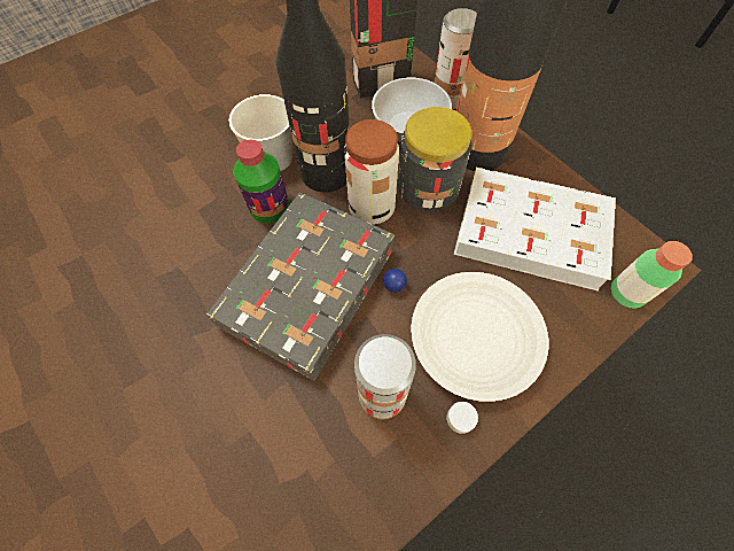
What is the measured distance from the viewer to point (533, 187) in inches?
22.83

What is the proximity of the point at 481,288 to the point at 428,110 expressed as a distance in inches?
9.00

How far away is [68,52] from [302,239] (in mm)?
616

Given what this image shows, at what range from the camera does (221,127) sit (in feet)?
2.233

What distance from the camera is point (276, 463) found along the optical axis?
0.458m

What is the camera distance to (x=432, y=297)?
1.718 ft

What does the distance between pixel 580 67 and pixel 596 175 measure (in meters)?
0.550

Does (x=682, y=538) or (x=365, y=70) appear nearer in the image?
(x=365, y=70)

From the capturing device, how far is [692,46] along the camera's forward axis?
69.86 inches

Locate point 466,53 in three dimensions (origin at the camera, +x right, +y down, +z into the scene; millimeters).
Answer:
(137, -307, 601)

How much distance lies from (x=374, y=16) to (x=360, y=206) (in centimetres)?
26.7

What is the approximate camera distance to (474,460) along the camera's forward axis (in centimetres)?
45.7

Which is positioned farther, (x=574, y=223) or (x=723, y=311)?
(x=723, y=311)

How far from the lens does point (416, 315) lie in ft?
1.670

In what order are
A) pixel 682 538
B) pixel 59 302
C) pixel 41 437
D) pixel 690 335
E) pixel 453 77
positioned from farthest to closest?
1. pixel 690 335
2. pixel 682 538
3. pixel 453 77
4. pixel 59 302
5. pixel 41 437

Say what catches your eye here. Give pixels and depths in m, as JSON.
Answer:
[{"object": "cap", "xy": [462, 417], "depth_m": 0.462}, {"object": "box", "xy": [303, 284], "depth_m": 0.508}, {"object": "plate", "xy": [479, 336], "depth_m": 0.515}, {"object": "ball", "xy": [395, 280], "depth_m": 0.523}]

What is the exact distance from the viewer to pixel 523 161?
0.642m

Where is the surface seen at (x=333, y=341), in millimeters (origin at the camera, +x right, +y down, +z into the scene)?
(-38, 75, 493)
